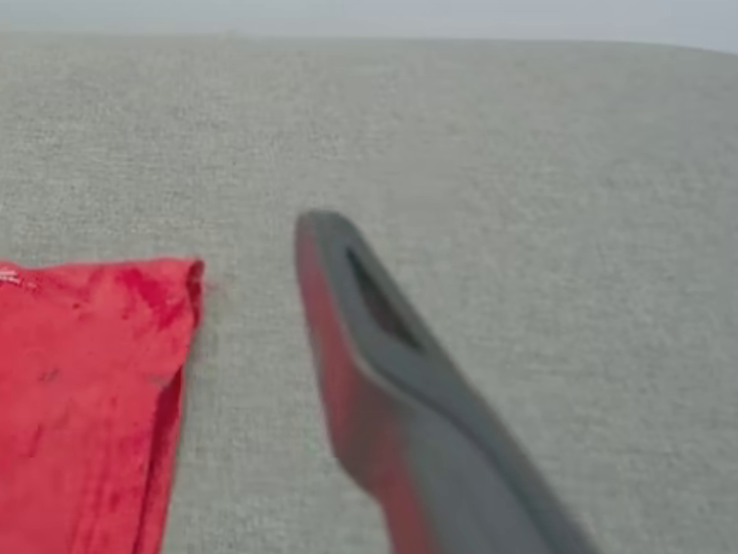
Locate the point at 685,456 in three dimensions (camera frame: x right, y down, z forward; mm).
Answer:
(92, 53, 298)

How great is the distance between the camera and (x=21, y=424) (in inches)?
9.80

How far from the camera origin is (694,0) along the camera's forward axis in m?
0.68

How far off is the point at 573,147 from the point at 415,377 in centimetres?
34.2

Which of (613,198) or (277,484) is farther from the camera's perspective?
(613,198)

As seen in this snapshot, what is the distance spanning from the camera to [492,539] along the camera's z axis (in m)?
0.07

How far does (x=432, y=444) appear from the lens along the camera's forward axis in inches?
3.19

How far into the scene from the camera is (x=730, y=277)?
1.183 ft

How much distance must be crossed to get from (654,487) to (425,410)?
0.22 metres

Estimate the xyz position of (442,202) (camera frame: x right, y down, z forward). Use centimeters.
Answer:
(2.9, -3.1, 36.6)

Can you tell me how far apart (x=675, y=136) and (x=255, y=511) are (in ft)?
0.91

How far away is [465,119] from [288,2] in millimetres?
283

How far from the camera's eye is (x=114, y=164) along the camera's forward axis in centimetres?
35.4

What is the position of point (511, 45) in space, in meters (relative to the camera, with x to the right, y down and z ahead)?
(0.078, -0.130, 0.502)

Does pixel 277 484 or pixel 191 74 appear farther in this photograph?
pixel 191 74

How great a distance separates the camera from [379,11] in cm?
65.9

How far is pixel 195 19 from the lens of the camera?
64.3cm

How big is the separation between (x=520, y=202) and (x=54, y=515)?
22.7cm

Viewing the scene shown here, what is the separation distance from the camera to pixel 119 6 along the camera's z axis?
0.63 meters

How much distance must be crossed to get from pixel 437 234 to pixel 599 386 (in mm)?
80
